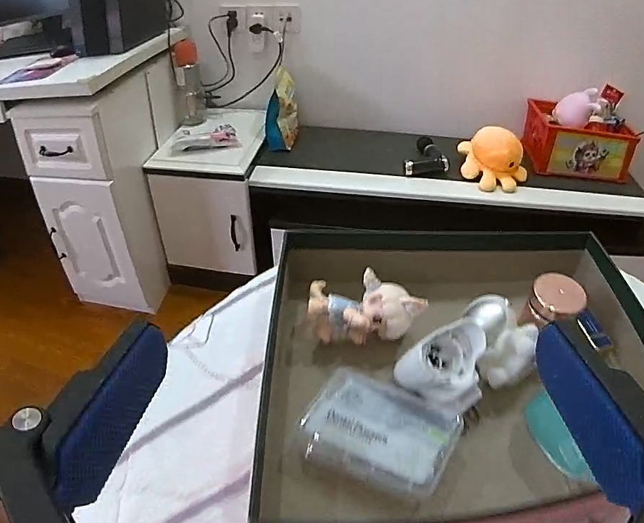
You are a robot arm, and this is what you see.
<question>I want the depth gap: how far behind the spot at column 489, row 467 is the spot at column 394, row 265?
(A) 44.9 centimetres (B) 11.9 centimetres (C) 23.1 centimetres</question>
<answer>(B)</answer>
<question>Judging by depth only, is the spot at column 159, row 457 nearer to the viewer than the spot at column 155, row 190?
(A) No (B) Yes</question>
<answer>(B)</answer>
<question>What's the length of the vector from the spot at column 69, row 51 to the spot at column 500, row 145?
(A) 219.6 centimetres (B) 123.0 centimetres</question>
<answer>(B)</answer>
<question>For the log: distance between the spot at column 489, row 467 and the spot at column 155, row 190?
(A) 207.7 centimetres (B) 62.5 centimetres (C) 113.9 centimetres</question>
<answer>(C)</answer>
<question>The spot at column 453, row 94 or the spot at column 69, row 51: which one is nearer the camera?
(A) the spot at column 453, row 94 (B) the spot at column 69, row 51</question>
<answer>(B)</answer>
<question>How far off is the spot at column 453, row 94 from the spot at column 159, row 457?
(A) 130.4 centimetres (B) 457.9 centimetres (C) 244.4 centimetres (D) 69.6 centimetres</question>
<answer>(A)</answer>
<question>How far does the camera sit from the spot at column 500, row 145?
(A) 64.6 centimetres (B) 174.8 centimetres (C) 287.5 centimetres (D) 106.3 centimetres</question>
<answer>(D)</answer>
